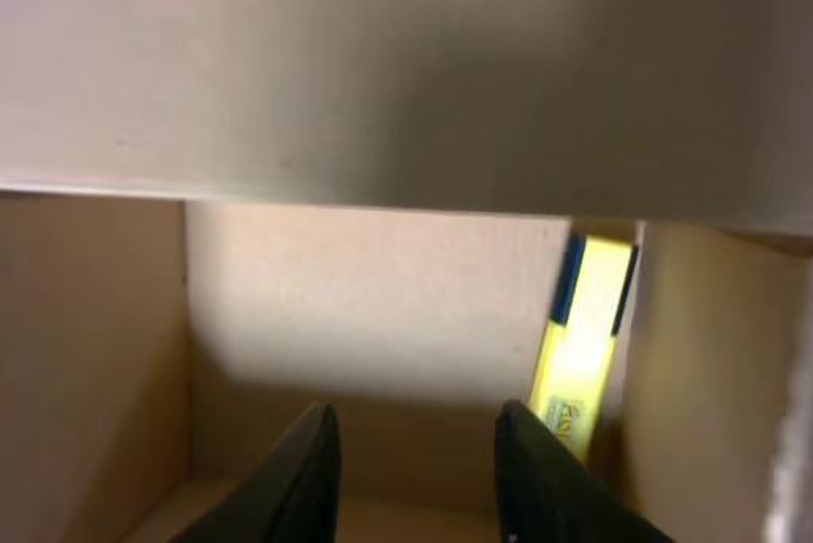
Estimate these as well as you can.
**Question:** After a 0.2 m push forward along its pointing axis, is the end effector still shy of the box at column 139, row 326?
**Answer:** no

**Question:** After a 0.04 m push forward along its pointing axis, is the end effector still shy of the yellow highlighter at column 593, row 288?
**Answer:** yes

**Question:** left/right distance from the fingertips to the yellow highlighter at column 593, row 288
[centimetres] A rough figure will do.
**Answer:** right: 6 cm

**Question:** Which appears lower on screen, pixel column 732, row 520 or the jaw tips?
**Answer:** pixel column 732, row 520

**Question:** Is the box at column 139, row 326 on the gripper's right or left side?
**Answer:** left

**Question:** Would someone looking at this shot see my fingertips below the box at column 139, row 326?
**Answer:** yes

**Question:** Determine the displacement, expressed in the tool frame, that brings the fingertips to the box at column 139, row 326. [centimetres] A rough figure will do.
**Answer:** left: 10 cm, down: 3 cm, forward: 9 cm

